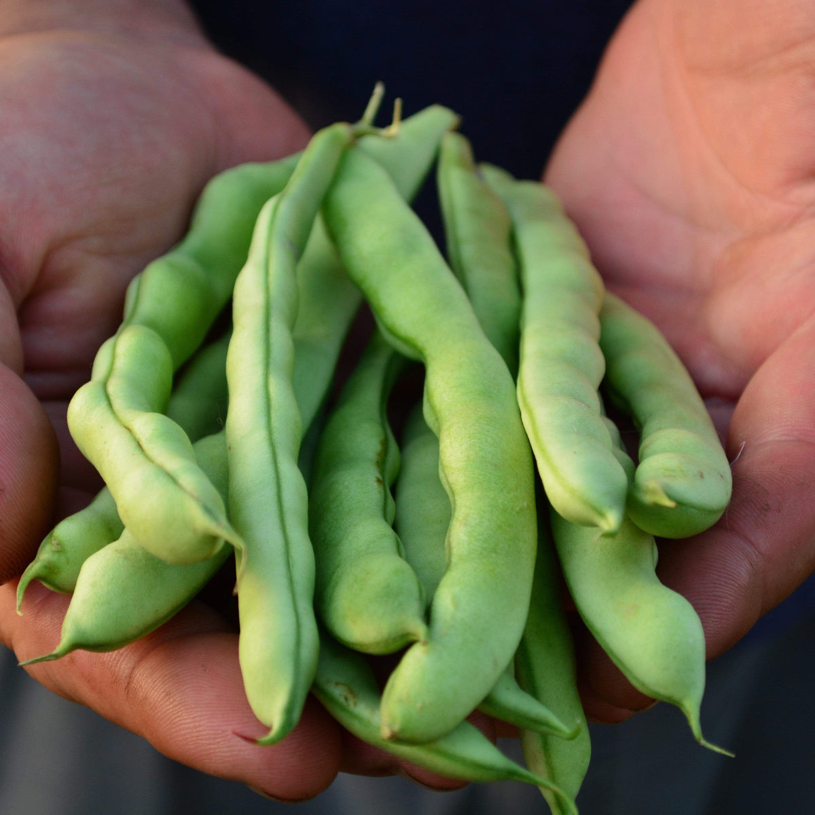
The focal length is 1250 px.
(1) what length is the green bean pod at (274, 451)
Solution: The longest visible dimension of the green bean pod at (274, 451) is 4.7 inches.
(2) Estimate depth: the green bean pod at (274, 451).
Solution: The green bean pod at (274, 451) lies at roughly 9.8 inches from the camera.
